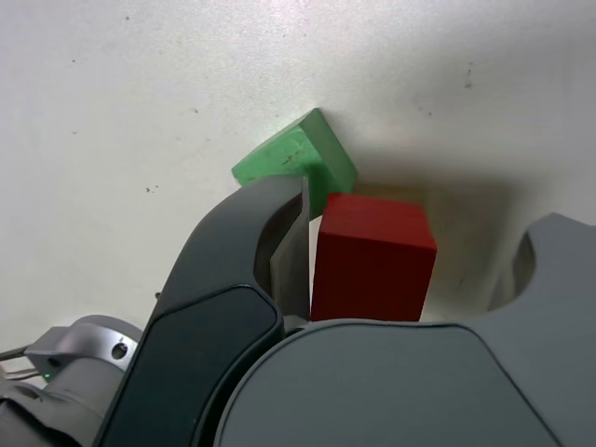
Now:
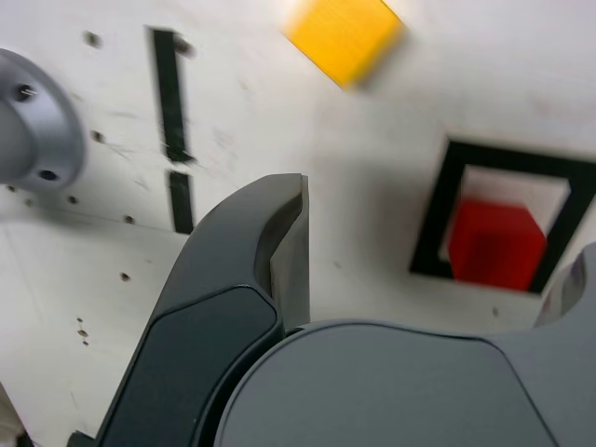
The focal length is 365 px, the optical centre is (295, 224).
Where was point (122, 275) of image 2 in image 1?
out of view
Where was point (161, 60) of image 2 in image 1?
hidden
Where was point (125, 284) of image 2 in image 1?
out of view
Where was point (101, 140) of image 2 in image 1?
hidden
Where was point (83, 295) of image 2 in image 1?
out of view
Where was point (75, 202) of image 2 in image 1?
hidden
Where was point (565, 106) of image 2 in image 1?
out of view
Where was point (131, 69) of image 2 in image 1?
hidden
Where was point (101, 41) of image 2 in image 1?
hidden
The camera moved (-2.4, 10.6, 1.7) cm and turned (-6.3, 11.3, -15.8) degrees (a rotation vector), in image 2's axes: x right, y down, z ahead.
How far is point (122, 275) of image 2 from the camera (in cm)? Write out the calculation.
Same point in image 1: out of view, so can't triangulate
Depth by eye: about 33.4 cm
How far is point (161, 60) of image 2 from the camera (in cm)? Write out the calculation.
Same point in image 1: hidden, so can't triangulate
Depth by eye: about 22.9 cm
